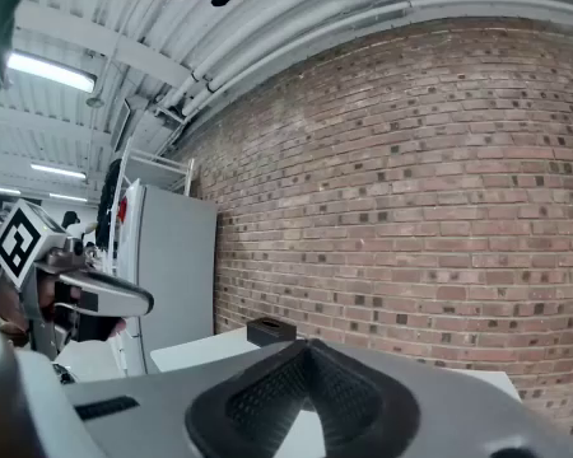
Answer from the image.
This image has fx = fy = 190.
1. Range to the spot at <162, 152> (meters)? Round it.
2.5 metres
2. Estimate the extra distance from the camera to the spot at <240, 116> compared with the spot at <231, 256>. In meters, please. Round it.
0.2 metres
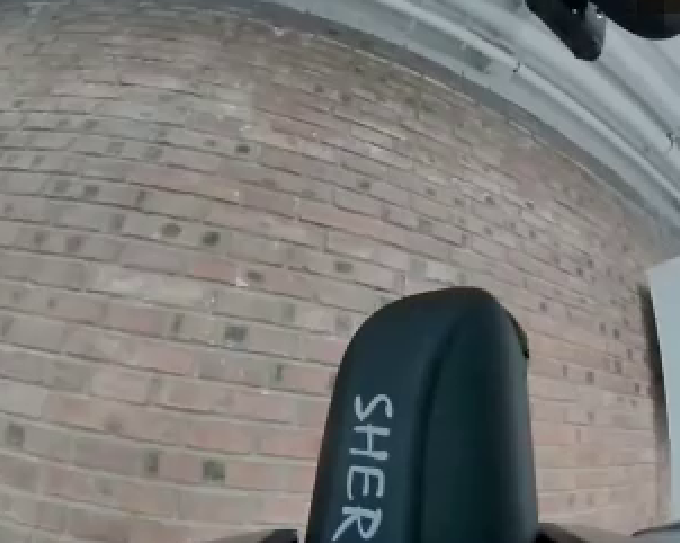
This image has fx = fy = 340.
3. Range to the spot at <473, 75> (meters)? Round it.
1.3 metres
4. Estimate the extra distance from the camera to the spot at <624, 255> compared with the spot at <302, 140>. In meters, please. Round it.
0.2 metres
